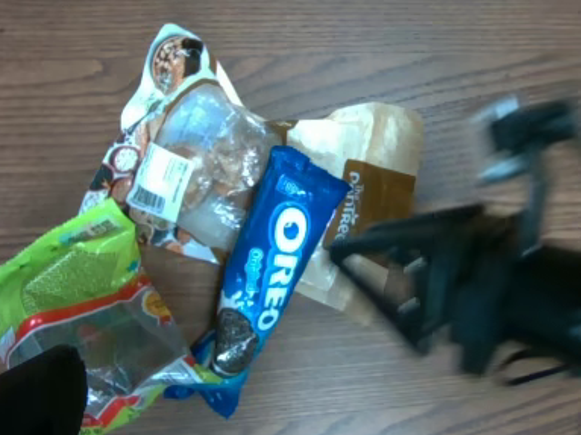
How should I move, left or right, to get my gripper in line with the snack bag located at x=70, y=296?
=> left
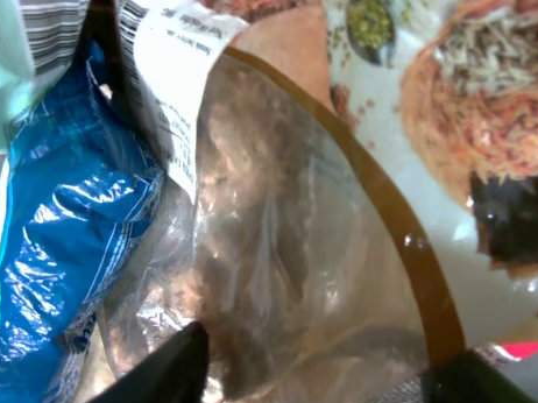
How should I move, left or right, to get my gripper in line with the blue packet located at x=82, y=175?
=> left
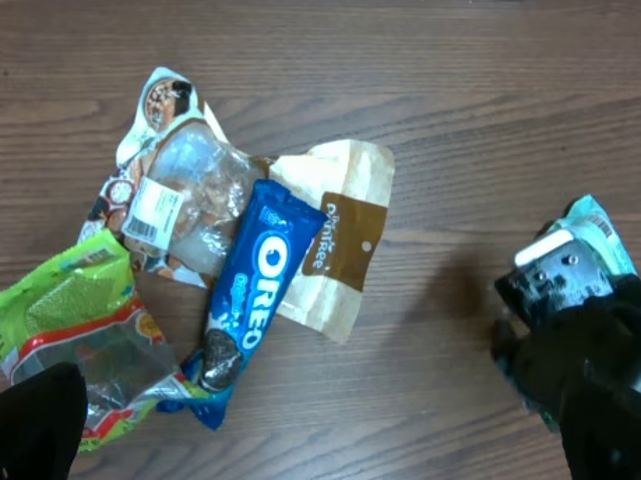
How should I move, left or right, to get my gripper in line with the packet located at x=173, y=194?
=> left
